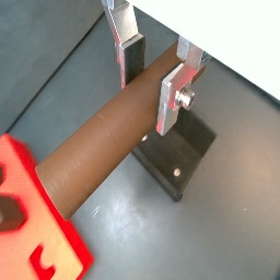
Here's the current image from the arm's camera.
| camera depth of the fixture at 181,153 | 31 centimetres |
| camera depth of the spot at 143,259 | 28 centimetres |
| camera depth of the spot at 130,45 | 14 centimetres |
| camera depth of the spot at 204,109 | 33 centimetres |
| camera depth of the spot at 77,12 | 37 centimetres |
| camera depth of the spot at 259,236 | 27 centimetres |
